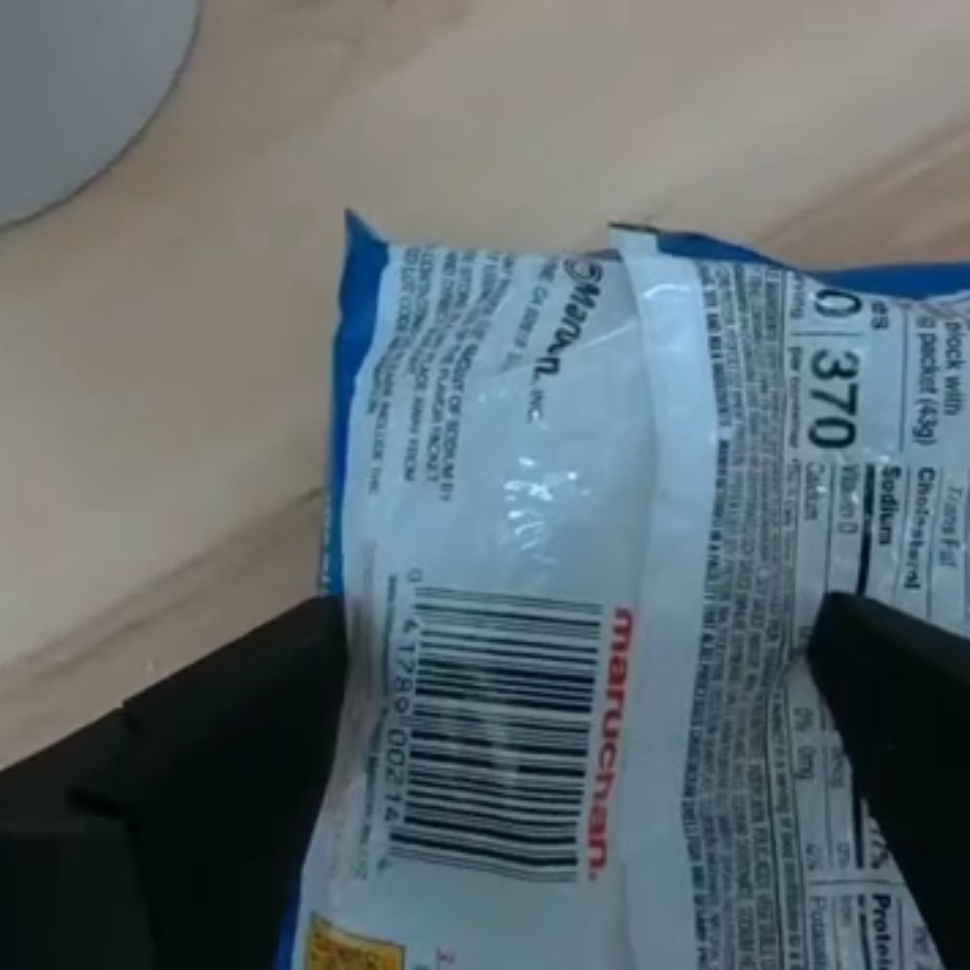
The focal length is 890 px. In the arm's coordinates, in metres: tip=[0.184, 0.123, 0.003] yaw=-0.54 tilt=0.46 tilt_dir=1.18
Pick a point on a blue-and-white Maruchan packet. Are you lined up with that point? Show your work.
Blue-and-white Maruchan packet: at (717, 479)
Going straight down, the gripper lands at: (588, 640)
Error right in the picture ≈ 0.015 m
Error up in the picture ≈ 0.020 m
Picture right, in the arm's axes = (cos(yaw), sin(yaw)) = (cos(-0.54), sin(-0.54)) = (0.858, -0.514)
Picture up, in the arm's axes = (-sin(yaw), cos(yaw)) = (0.514, 0.858)
Move = error right × picture right + error up × picture up = 0.015 × (0.858, -0.514) + 0.020 × (0.514, 0.858) = (0.023, 0.009) m
Goal = tip + move = (0.184, 0.123) + (0.023, 0.009) = (0.207, 0.132) m
Length of the move = √(0.023² + 0.009²) = 0.025 m
Lined up (within 0.02 m)? 0.025 ≥ 0.02, so no
